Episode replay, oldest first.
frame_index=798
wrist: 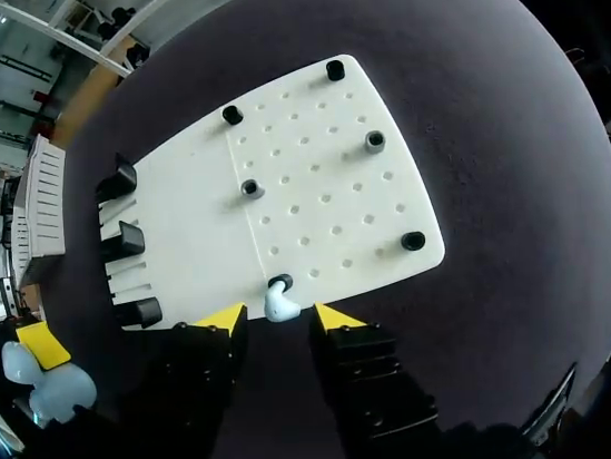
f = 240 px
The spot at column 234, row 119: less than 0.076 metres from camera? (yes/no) No
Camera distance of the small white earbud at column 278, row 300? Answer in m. 0.112
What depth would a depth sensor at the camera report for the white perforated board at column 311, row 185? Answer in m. 0.142
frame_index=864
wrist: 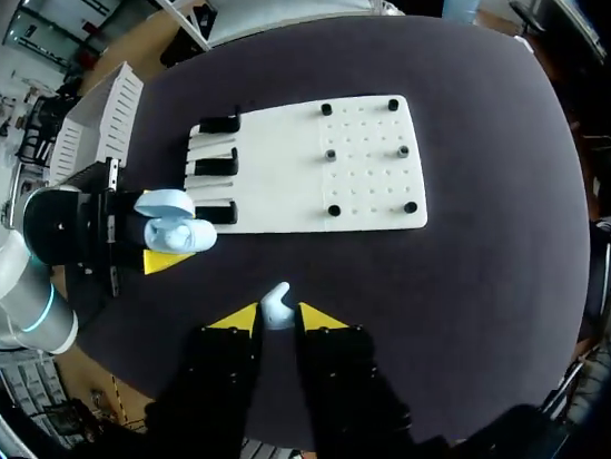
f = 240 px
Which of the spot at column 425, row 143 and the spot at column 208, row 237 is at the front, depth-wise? spot at column 208, row 237
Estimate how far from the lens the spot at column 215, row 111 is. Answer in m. 0.298
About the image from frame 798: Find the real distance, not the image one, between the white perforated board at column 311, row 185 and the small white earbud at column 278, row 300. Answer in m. 0.071
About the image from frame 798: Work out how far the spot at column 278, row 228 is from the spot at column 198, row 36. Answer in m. 0.255
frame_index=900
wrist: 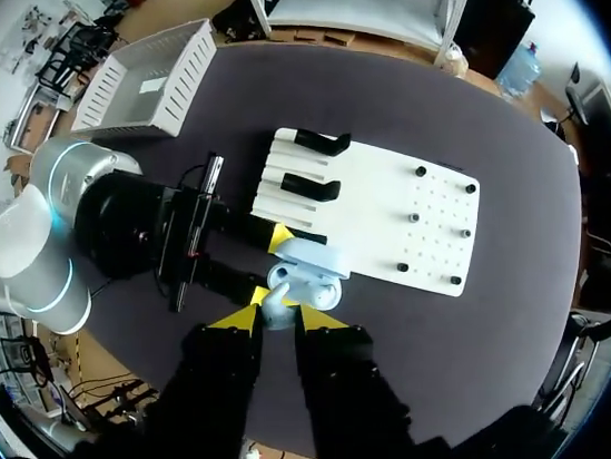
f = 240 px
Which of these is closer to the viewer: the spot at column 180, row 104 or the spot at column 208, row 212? spot at column 208, row 212
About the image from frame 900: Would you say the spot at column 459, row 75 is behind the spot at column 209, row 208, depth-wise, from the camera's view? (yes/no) Yes
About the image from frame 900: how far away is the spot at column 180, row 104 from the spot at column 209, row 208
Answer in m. 0.279
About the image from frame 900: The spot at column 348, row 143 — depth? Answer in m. 0.251
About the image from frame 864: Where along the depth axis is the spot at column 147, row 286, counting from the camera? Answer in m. 0.301
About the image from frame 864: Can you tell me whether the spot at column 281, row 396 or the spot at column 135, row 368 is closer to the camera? spot at column 281, row 396
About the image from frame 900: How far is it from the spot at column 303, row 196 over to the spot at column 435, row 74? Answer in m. 0.316
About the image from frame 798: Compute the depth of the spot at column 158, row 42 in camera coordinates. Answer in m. 1.020
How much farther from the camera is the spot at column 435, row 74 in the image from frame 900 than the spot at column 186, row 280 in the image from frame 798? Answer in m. 0.129
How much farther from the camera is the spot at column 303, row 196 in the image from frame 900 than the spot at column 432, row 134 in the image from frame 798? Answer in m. 0.155
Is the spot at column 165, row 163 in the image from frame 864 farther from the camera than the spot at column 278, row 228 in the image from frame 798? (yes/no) Yes
